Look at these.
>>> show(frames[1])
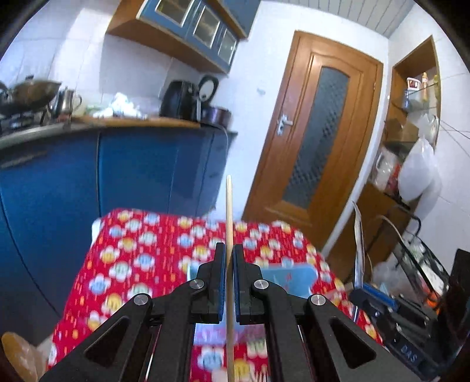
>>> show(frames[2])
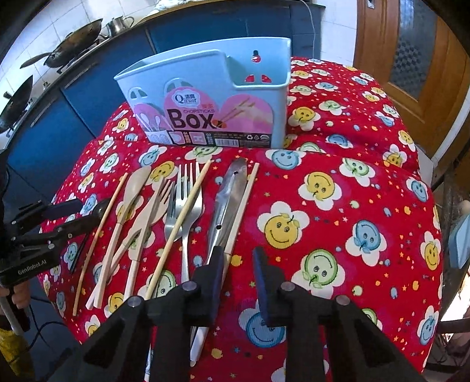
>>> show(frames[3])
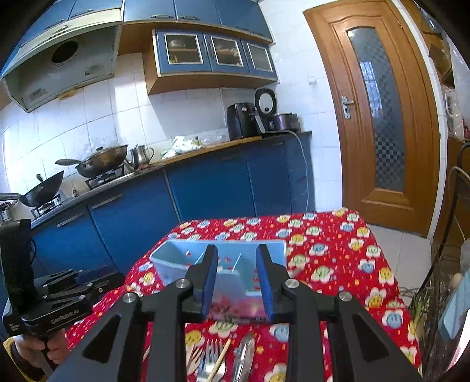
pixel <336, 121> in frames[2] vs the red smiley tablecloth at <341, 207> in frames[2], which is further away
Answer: Pixel <336, 121> in frames[2].
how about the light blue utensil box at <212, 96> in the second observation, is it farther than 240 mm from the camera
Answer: No.
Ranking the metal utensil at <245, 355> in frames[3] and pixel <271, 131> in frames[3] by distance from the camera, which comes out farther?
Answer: Pixel <271, 131> in frames[3].
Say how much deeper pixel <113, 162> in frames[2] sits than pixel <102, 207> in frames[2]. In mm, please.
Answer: Approximately 50 mm.
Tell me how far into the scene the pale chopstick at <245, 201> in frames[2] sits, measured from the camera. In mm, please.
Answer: Approximately 148 mm.
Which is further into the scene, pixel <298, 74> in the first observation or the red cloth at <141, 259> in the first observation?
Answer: Pixel <298, 74> in the first observation.
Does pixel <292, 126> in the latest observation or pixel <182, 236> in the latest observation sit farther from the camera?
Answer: Pixel <292, 126> in the latest observation.
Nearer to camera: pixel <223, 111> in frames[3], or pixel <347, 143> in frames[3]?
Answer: Pixel <347, 143> in frames[3].
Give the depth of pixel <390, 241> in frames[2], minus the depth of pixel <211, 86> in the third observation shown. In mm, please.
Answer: -1136 mm.
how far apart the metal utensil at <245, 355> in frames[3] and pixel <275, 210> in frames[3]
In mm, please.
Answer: Approximately 1133 mm.
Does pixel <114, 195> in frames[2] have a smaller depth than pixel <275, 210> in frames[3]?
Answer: Yes.
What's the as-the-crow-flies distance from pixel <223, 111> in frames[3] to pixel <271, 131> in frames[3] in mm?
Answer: Approximately 465 mm.
